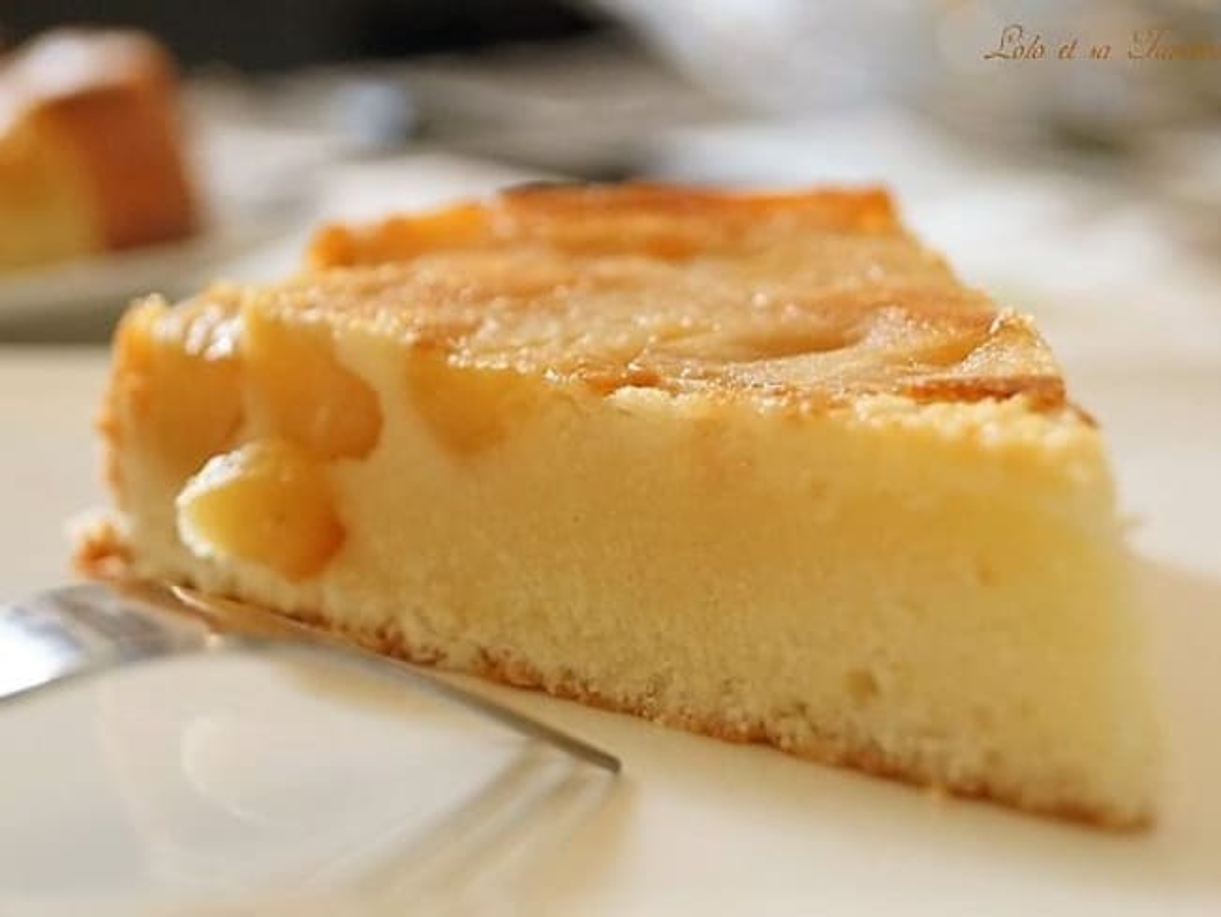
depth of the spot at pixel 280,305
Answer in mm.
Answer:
~250 mm
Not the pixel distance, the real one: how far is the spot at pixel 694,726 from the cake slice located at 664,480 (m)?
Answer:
~0.02 m
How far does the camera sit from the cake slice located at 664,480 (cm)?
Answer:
~23 cm
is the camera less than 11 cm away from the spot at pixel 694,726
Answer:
no
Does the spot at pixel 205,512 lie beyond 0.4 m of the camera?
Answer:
no
